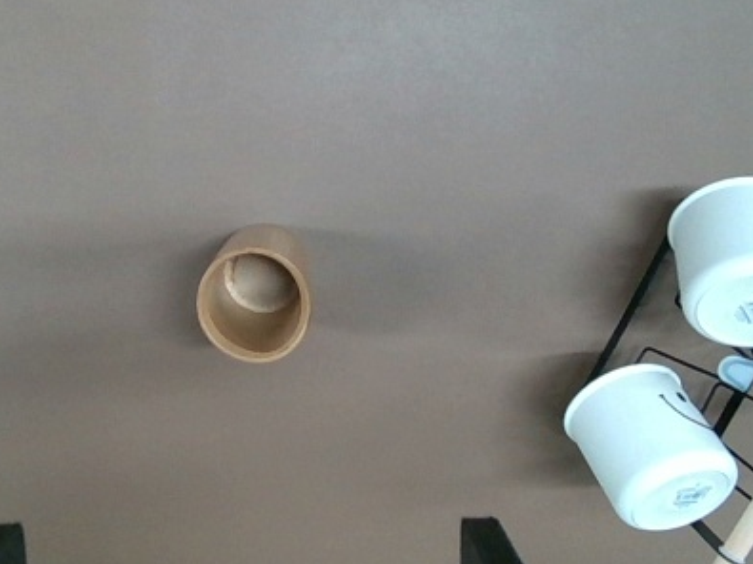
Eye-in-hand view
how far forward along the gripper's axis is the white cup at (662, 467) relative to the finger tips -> About 31.4 cm
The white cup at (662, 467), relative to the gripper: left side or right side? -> Right
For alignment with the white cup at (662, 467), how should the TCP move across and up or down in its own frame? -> 25.9 cm to the right, 11.5 cm down
